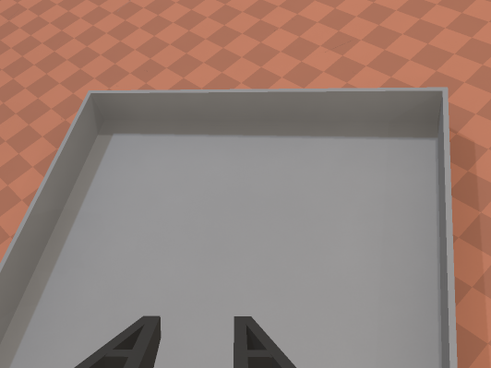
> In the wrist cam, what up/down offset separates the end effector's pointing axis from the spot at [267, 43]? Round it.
Up by 9 cm
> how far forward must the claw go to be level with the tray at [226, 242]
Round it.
Approx. 12 cm
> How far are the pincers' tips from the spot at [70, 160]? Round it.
Approx. 19 cm
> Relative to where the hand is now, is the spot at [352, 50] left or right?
Right
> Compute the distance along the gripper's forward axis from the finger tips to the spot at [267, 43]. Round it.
Approx. 25 cm
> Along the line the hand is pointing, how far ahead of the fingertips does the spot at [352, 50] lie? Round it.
Approx. 22 cm
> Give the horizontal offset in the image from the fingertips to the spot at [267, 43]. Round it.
Right by 3 cm
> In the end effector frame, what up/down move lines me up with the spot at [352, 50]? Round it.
Up by 8 cm
